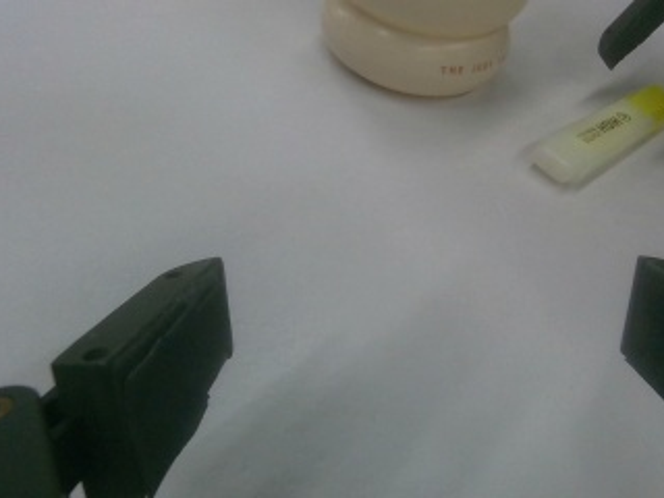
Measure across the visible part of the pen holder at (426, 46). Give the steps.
Real span ≈ 9.0 cm
Edge pixels: (330, 48), (507, 48)
Span in pixels = 507 - 330 = 177 px
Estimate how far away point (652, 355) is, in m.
0.09
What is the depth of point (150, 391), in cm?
6.5
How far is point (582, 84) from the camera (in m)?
0.28
